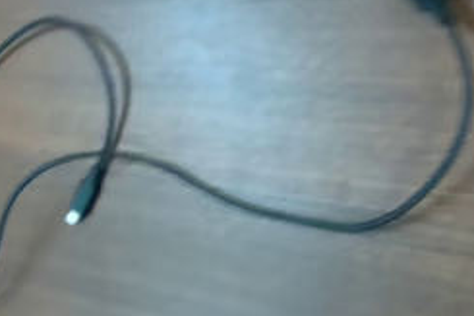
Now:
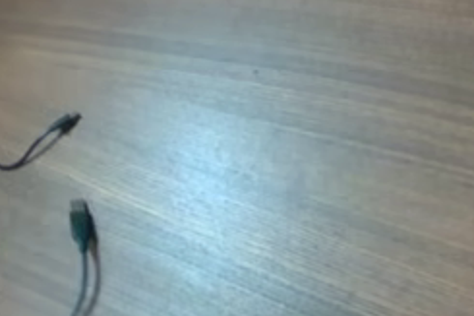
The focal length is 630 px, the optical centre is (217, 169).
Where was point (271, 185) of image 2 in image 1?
[213, 77]
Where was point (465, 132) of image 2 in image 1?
out of view
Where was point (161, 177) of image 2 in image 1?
[90, 107]
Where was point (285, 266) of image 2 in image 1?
[257, 173]
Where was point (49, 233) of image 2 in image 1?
out of view
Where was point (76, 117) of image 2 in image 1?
out of view
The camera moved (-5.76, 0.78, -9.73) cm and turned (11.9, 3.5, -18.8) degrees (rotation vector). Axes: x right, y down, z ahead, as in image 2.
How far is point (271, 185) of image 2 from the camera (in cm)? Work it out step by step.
In image 1: (213, 77)
Lens distortion: small
Without the rotation = (213, 77) rotated by (-11.9, -3.5, 18.8) degrees = (184, 204)
Parallax in x = 184 - 271 = -87 px
Pixels from centre = 184 - 217 = -33 px
Depth = (focal length * move right - pixels from centre * move ahead) / parallax = (630 * (-5.76) - (-33) * (-9.73)) / (-87) = (-3628.8 - 321.09) / (-87) = -3949.89 / (-87) = 45.4 cm
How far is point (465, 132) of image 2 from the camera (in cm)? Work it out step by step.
In image 1: out of view, so can't triangulate
Depth by eye ≈ 40.8 cm
